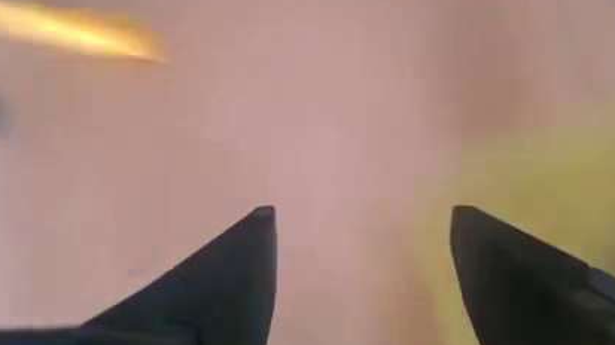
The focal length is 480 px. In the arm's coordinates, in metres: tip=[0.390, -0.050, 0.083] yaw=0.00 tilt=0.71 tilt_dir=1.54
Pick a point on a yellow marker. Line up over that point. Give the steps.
Yellow marker: pixel (91, 34)
Going straight down, the gripper lands at: (338, 277)
Gap right in the image ≈ -0.108 m
Gap up in the image ≈ 0.103 m
Image right, in the arm's axes = (cos(yaw), sin(yaw)) = (cos(0.00), sin(0.00)) = (1.000, 0.000)
Image up, in the arm's axes = (-sin(yaw), cos(yaw)) = (0.000, 1.000)
Move = gap right × image right + gap up × image up = -0.108 × (1.000, 0.000) + 0.103 × (0.000, 1.000) = (-0.108, 0.103) m
Target = tip + move = (0.390, -0.050) + (-0.108, 0.103) = (0.282, 0.053) m
Length of the move = √((-0.108)² + 0.103²) = 0.149 m
Lined up already (within 0.02 m)? 0.149 ≥ 0.02, so no
